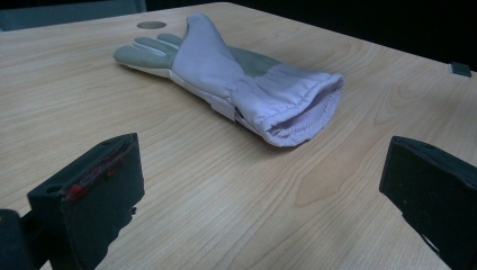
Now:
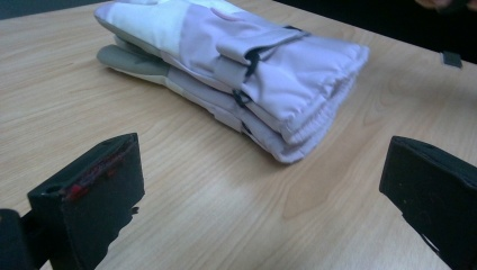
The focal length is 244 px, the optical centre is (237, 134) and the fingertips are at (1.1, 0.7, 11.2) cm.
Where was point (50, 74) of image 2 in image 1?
[69, 73]
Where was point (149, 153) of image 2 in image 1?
[161, 143]
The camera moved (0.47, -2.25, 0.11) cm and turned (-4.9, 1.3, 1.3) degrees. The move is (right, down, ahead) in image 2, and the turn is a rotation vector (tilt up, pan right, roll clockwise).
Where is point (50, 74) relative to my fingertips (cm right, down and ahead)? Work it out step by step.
Match in image 1: (69, 73)
Lens distortion: small
Corrected for the turn = (69, 73) rotated by (4.9, -1.3, -1.3) degrees = (55, 53)
Disparity in y = 53 - 74 = -21 px
Pixels from centre = 53 - 134 = -81 px
Depth = (focal length × move down - pixels from centre × move ahead) / disparity = (244 × (-2.25) - (-81) × 0.11) / (-21) = (-549 - (-8.91)) / (-21) = -540.09 / (-21) = 25.7 cm
Right of the camera ≈ -19.9 cm
Down from the camera ≈ -6.4 cm
From the fingertips = (right, down, depth) - fingertips = (-19.9, -6.4, 25.7) - (1.1, 0.7, 11.2) = (-21.0, -7.1, 14.5) cm
If I closed now, would that point be between the fingertips? no
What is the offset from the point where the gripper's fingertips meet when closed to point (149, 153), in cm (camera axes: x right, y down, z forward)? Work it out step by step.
Match in image 1: (161, 143)
Lens distortion: small
Corrected for the turn = (161, 143) rotated by (4.9, -1.3, -1.3) degrees = (155, 124)
Disparity in y = 124 - 153 = -29 px
Pixels from centre = 124 - 134 = -10 px
Depth = (focal length × move down - pixels from centre × move ahead) / disparity = (244 × (-2.25) - (-10) × 0.11) / (-29) = (-549 - (-1.1)) / (-29) = -547.9 / (-29) = 18.9 cm
Right of the camera = (x - centre x) × depth / focal length = (149 - 237) × 18.9 / 244 = -6.8 cm
Down from the camera = (y - centre y) × depth / focal length = (153 - 134) × 18.9 / 244 = 1.5 cm
From the fingertips = (right, down, depth) - fingertips = (-6.8, 1.5, 18.9) - (1.1, 0.7, 11.2) = (-7.9, 0.8, 7.7) cm
If I closed now, would that point be between the fingertips? no
